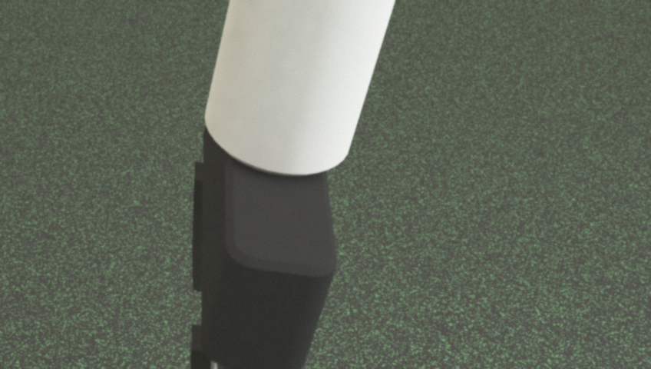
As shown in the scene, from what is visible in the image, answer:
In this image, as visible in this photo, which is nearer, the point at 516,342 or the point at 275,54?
the point at 275,54

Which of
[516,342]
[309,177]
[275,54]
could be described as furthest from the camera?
[516,342]

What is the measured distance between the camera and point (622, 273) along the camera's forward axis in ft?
4.24

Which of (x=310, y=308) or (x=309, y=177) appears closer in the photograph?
(x=310, y=308)

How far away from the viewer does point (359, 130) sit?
5.525 ft

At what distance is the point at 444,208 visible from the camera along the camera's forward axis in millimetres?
1443

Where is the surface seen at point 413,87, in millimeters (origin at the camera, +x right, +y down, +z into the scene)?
(132, -146, 1855)

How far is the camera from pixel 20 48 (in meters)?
2.04

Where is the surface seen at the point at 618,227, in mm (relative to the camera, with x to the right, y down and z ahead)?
(331, 49, 1395)

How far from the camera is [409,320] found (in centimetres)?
119.8

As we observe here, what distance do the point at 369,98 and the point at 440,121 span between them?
13.7 cm

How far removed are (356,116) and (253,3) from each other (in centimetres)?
4.7

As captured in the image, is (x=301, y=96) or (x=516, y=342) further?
(x=516, y=342)

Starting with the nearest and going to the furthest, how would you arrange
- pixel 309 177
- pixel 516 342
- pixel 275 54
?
1. pixel 275 54
2. pixel 309 177
3. pixel 516 342

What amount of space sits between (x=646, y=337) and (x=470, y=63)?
86.9 centimetres

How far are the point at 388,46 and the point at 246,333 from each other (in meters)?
1.75

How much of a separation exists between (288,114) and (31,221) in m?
1.13

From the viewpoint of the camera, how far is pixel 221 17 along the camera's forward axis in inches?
87.34

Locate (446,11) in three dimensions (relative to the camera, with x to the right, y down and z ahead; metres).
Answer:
(0.221, -0.315, 2.255)

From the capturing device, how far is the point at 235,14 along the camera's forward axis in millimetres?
327

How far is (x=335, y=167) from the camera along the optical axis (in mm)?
1558

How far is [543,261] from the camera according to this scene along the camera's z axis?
4.316ft

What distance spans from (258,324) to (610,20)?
1978 millimetres
